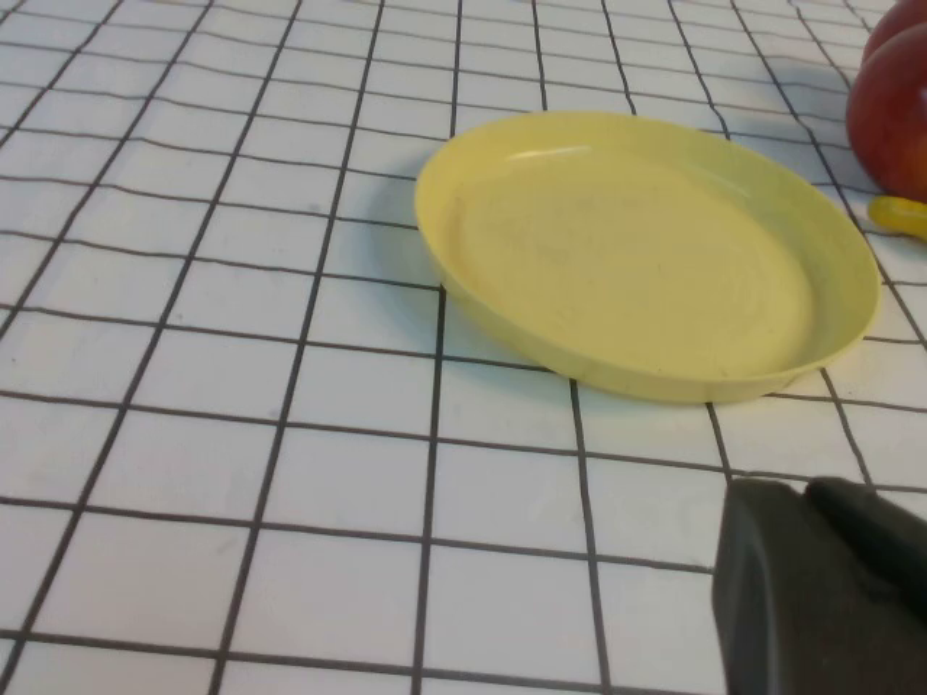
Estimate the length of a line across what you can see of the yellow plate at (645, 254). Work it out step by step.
True span ≈ 18.0 cm
Opposite edges: (414, 209), (878, 310)
Apparent span = √((878 − 414)² + (310 − 209)²) = 475 px
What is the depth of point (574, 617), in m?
0.241
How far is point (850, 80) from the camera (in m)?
0.553
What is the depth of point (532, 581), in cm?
24.9
